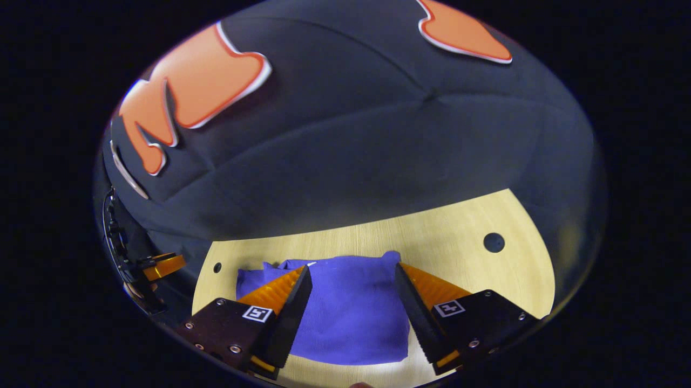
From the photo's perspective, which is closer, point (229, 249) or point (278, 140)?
point (278, 140)

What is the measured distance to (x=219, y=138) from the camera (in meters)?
0.183

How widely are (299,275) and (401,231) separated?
310mm

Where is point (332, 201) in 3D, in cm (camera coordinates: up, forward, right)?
(-0.5, 33.9, -2.7)

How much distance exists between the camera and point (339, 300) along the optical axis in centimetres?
28.3

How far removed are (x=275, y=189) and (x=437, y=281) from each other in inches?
11.40

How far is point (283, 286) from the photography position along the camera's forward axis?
0.339ft

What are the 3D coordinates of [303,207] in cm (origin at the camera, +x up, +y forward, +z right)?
(-1.9, 35.1, -9.0)

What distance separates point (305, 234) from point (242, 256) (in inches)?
9.90

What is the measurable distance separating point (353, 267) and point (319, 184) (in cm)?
20.2

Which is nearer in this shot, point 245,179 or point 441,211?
point 245,179

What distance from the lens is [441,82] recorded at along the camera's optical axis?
0.456 feet

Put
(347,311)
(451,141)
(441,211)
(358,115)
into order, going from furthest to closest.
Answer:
(441,211) → (347,311) → (451,141) → (358,115)

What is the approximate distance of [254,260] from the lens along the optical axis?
1.453 feet

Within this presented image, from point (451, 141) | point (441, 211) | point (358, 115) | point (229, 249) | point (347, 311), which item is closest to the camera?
point (358, 115)

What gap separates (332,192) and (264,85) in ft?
0.752

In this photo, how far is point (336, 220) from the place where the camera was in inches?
16.13

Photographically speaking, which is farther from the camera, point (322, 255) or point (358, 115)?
point (322, 255)

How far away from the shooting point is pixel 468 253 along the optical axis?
0.279m

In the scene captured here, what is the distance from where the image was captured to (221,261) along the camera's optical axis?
477 millimetres

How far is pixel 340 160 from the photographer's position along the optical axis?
249mm

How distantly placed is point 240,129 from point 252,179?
110 mm

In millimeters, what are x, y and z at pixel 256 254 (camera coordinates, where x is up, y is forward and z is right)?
(-196, 463, -283)
